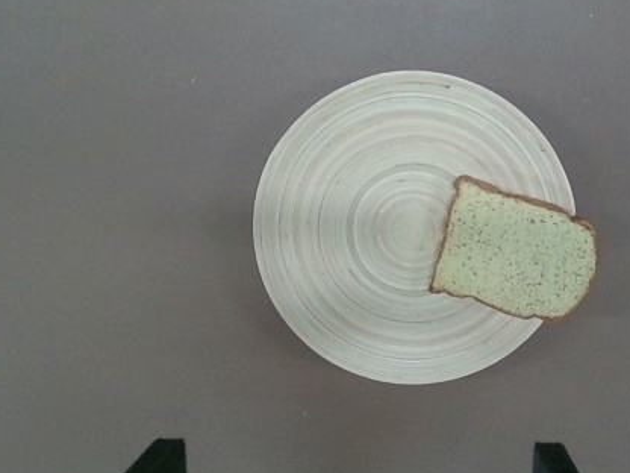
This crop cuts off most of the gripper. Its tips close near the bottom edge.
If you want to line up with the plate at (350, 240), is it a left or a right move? left
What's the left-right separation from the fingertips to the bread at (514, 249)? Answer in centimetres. right 11.4 centimetres
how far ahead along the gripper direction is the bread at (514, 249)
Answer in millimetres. 378 millimetres
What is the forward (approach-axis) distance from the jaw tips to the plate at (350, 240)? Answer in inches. 16.3 inches
